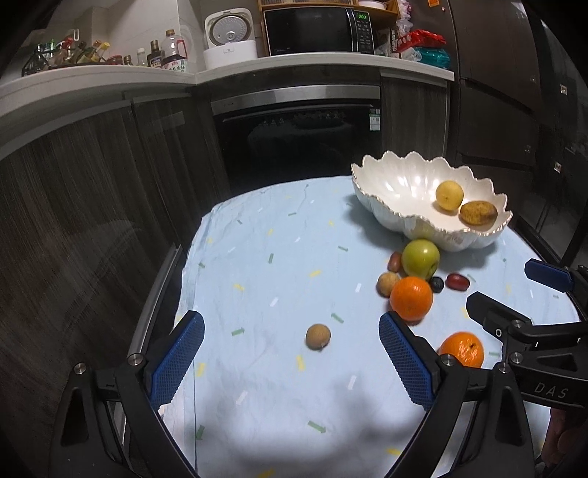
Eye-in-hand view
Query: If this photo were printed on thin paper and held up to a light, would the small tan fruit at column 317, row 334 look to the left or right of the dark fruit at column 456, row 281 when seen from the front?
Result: left
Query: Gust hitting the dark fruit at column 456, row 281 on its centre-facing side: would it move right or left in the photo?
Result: right
